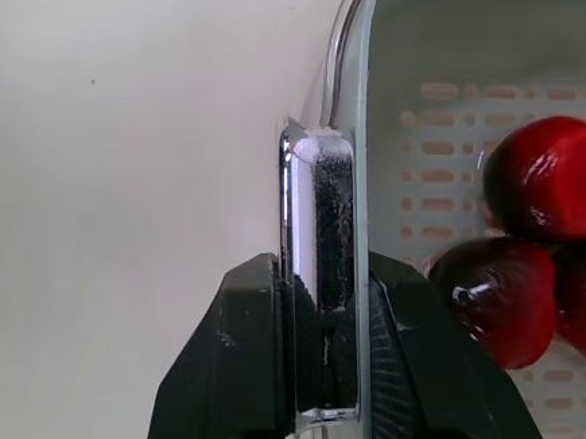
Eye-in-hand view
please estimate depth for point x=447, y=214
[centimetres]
The depth is 14.3 cm.
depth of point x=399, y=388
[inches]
I'd say 2.5 in.
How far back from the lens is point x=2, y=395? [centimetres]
That's 16.1 cm.
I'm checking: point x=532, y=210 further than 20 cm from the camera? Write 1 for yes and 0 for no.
0
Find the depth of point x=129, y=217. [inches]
Looks like 6.5 in.
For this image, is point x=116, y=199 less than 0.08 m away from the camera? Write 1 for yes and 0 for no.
0
